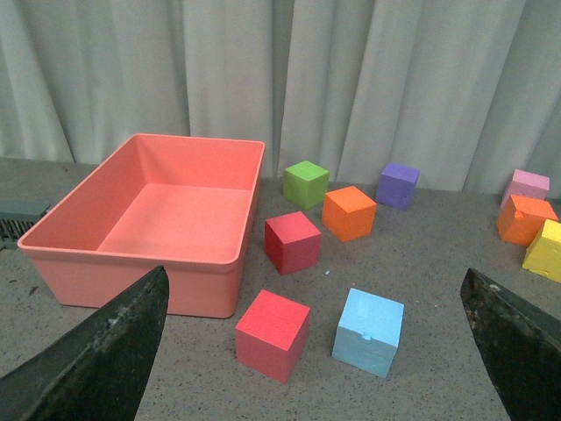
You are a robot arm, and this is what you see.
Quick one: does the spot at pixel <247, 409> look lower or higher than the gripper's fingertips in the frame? lower
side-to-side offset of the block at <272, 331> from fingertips 1.8 cm left
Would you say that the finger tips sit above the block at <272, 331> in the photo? yes
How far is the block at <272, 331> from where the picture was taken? about 34.7 cm
